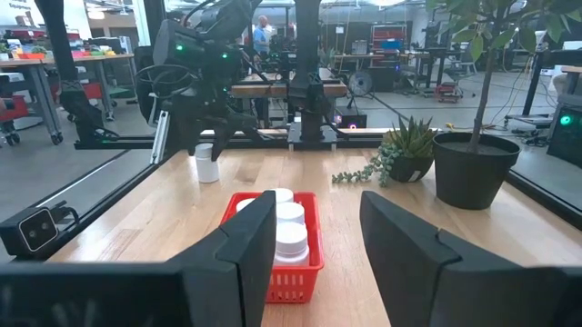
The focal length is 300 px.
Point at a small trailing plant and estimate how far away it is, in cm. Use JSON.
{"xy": [406, 142], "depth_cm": 53.4}
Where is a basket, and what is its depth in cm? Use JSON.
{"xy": [292, 285], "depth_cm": 28.4}
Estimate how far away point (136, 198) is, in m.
0.515
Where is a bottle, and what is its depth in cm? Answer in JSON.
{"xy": [206, 166], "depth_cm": 56.2}
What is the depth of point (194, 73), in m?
0.482
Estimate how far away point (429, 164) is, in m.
0.545
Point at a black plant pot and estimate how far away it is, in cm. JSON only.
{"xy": [471, 173], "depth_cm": 43.8}
